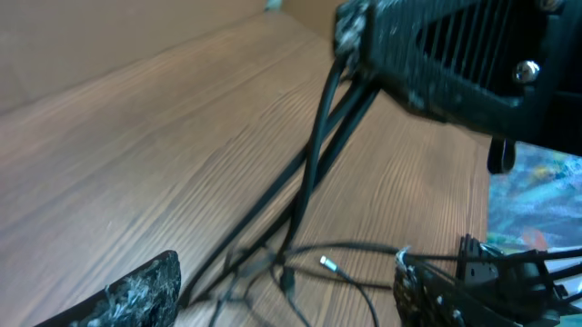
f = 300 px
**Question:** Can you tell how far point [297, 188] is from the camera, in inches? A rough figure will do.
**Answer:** 21 inches

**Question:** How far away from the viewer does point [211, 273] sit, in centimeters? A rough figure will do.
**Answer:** 40 centimeters

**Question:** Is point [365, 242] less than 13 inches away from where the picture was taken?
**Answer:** No

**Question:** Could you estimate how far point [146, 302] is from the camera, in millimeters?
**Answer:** 76 millimeters

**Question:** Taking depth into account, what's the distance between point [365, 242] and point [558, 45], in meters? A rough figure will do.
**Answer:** 0.46 meters

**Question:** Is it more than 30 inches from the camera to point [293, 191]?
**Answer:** No

